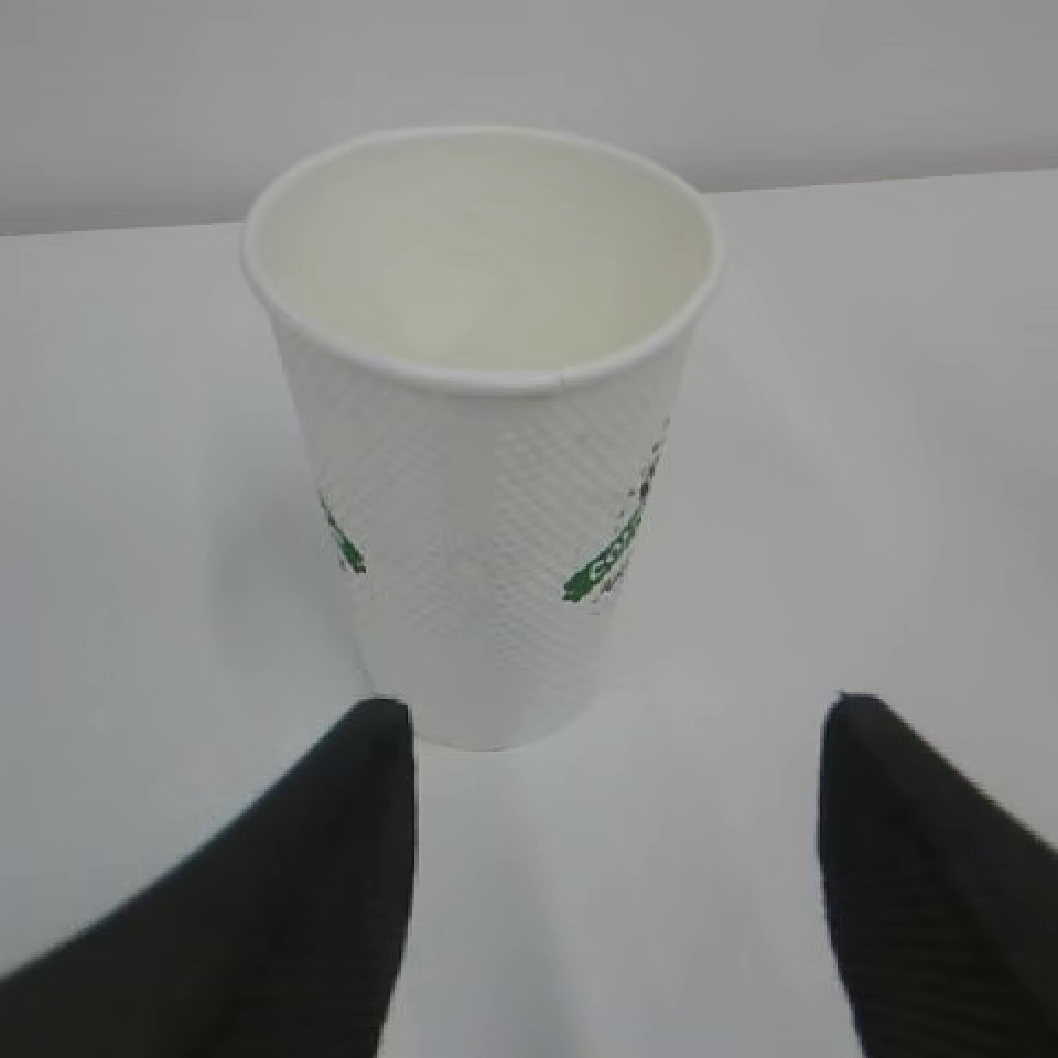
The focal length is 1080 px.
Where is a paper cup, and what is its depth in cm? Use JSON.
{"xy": [488, 483], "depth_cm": 17.7}
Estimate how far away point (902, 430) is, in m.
0.350
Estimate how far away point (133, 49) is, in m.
0.385
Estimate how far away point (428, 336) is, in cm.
24.2
